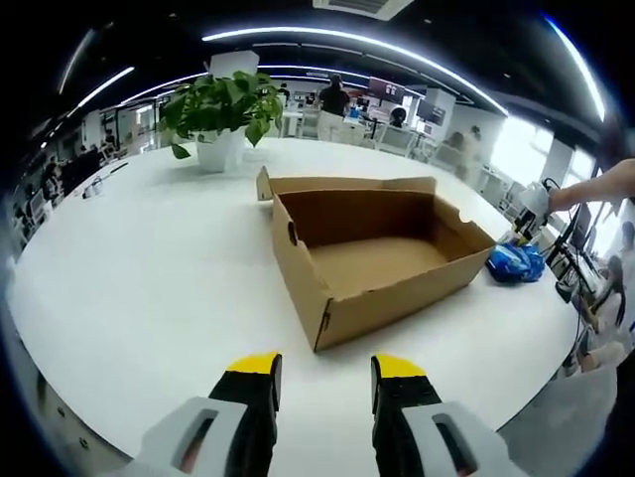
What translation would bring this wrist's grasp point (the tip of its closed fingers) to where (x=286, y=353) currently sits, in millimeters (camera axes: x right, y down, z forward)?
(-36, 41, 60)

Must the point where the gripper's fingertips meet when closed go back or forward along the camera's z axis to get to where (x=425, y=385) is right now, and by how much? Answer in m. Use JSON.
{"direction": "back", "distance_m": 0.054}

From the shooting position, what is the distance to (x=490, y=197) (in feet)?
10.140

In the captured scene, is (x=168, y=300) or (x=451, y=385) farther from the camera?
(x=168, y=300)

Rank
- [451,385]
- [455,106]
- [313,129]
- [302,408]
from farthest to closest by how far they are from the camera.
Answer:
[455,106]
[313,129]
[451,385]
[302,408]

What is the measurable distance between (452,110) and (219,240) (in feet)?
21.368

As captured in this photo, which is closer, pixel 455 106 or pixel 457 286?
pixel 457 286

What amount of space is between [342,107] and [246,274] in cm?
281.9

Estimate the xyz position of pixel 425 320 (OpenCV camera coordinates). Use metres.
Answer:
(0.124, 0.078, 0.235)

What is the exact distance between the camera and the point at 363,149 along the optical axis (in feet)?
3.129

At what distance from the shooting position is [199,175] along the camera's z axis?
0.471m

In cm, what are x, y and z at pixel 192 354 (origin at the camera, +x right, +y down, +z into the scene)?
(-13.2, 9.4, 16.0)

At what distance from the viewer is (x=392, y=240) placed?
0.348 metres

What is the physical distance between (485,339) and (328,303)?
0.253m

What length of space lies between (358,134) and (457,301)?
3.058m

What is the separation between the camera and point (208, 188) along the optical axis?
0.416 metres

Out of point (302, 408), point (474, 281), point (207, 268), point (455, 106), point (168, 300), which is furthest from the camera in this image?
point (455, 106)

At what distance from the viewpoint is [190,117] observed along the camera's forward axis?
0.330 metres

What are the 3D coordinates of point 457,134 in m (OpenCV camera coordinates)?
(1.908, -1.802, 2.196)

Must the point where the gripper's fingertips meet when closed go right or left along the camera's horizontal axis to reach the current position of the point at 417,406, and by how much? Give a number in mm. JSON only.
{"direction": "right", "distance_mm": 35}

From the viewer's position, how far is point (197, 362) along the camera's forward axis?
0.510 feet

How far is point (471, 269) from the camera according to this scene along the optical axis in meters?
0.246

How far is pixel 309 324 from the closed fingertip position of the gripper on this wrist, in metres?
0.061

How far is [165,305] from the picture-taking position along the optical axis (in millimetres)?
189

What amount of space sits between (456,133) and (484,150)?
1.902 metres

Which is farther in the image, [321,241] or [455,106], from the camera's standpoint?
[455,106]

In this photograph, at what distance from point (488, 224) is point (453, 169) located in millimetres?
2642
